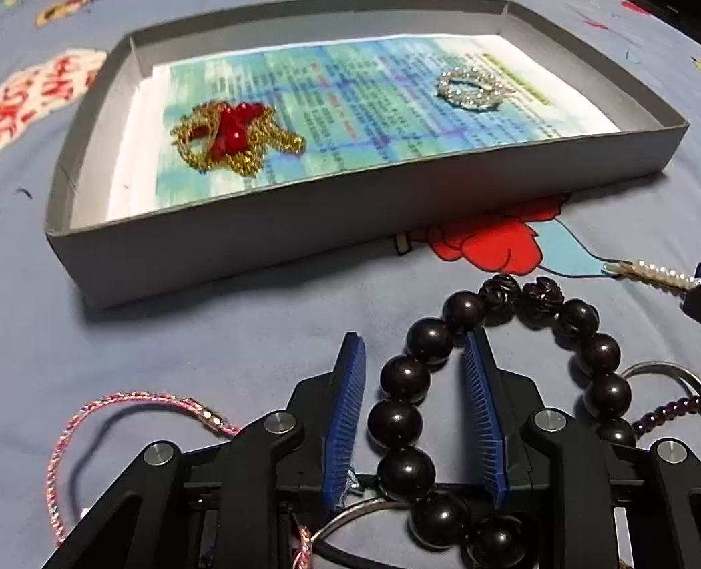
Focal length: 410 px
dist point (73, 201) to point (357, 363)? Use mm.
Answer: 117 mm
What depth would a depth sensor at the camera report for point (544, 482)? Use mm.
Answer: 63 mm
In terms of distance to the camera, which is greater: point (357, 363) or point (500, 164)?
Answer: point (500, 164)
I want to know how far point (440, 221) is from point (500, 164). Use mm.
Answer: 30 mm
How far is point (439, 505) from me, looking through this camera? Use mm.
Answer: 87 mm
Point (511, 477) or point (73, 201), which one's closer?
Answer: point (511, 477)
